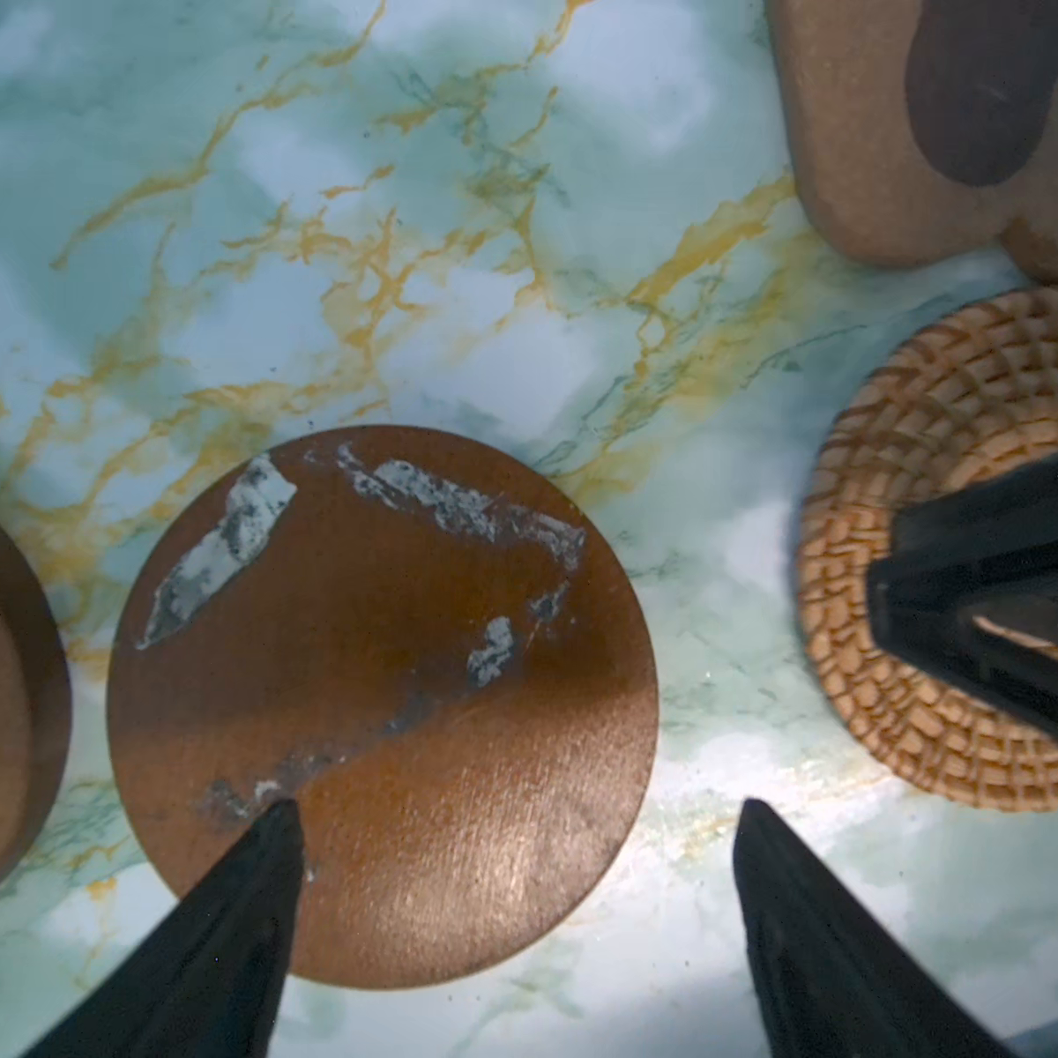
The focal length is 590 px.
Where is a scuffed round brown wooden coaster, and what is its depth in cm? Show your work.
Pixel: (383, 706)
Endpoints: (154, 548), (615, 857)
Apparent size = √((615 − 154)² + (857 − 548)²) = 555 px
Real size ≈ 10.8 cm
Distance = focal length × real size / apparent size = 590 × 10.8 / 555 = 11.5 cm
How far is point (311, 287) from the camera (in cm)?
12.1
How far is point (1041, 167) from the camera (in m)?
0.120
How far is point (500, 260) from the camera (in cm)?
12.2
